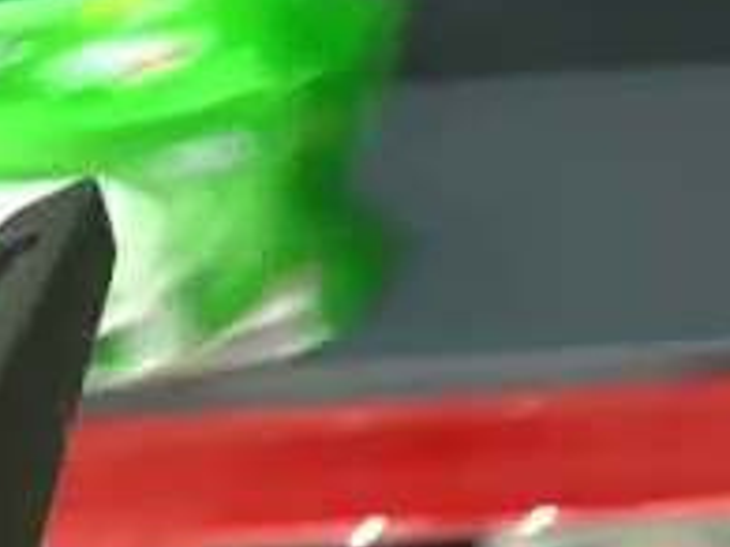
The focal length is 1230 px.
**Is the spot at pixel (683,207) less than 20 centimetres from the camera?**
No.

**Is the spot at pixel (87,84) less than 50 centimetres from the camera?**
Yes.

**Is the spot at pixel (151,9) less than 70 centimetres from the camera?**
Yes.

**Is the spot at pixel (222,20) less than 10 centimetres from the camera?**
No.

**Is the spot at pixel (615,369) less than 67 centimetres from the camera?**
Yes.

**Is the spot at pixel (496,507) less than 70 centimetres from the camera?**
Yes.

